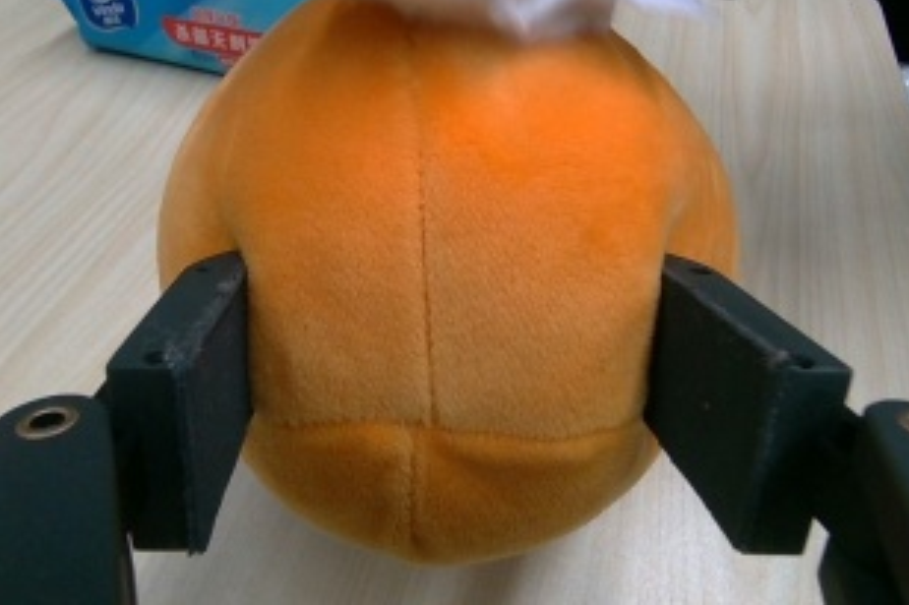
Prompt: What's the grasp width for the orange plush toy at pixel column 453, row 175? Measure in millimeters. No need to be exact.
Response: 74 mm

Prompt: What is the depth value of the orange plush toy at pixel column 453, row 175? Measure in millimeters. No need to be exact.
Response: 77 mm

